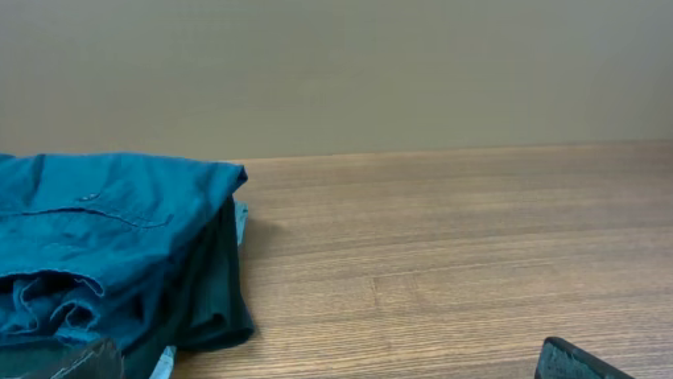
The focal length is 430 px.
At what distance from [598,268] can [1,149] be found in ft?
2.43

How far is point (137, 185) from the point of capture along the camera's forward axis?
1.181 feet

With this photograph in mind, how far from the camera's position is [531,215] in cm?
47.5

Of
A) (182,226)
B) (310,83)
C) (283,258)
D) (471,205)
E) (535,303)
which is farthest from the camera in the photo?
(310,83)

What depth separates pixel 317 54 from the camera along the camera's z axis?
0.56m

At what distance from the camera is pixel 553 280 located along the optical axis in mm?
379

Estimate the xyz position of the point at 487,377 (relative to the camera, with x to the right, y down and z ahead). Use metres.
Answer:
(0.104, 0.129, 0.288)

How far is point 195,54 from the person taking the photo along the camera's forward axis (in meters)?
0.55

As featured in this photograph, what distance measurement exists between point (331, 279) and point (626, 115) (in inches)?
21.44

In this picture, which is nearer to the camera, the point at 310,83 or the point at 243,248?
the point at 243,248

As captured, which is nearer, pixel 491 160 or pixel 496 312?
pixel 496 312

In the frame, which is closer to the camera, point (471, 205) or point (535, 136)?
point (471, 205)

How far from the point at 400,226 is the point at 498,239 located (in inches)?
3.93

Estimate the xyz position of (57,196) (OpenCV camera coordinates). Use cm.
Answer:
(-22.6, 0.5, 34.3)

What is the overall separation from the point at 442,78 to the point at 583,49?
19.6 centimetres

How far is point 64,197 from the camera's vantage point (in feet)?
1.11

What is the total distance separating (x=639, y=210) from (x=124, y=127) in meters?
0.65

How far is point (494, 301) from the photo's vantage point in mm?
355

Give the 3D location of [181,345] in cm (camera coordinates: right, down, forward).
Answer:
(-10.8, 10.8, 29.1)

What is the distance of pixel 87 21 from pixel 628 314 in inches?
25.20

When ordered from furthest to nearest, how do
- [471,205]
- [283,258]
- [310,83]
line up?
[310,83]
[471,205]
[283,258]

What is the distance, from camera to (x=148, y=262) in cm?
26.4

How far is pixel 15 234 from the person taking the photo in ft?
0.90
